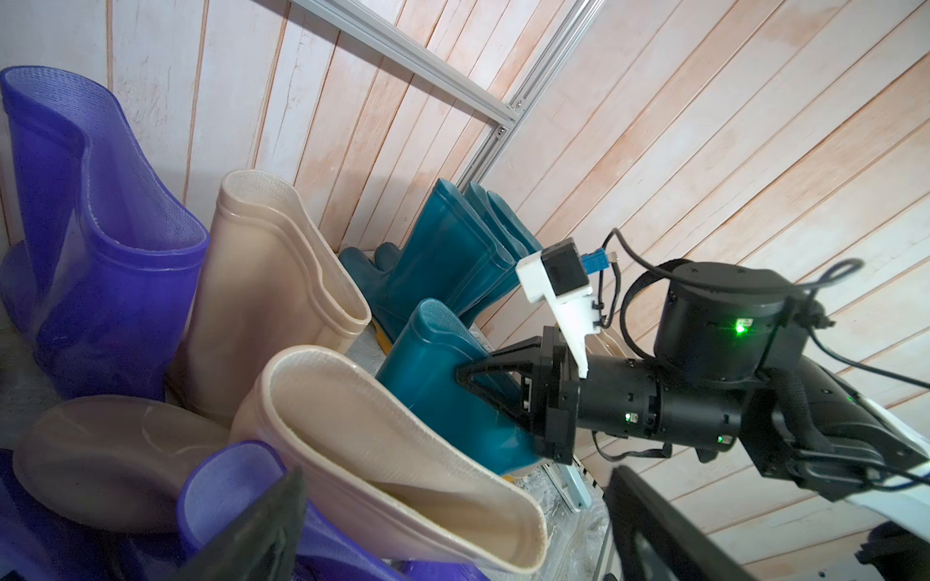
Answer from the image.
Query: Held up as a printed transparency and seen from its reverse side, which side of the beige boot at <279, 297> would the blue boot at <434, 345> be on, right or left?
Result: left
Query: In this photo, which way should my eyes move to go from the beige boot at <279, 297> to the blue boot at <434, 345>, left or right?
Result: right
